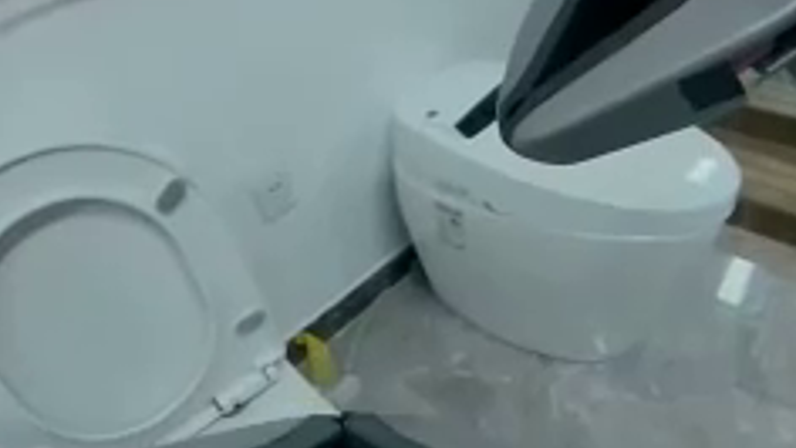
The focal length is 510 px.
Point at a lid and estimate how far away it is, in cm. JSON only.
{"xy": [86, 308], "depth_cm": 53.3}
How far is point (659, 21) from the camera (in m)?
0.13
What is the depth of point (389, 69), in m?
1.10
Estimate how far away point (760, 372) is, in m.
0.86
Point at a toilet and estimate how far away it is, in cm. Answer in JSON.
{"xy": [564, 261], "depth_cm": 85.0}
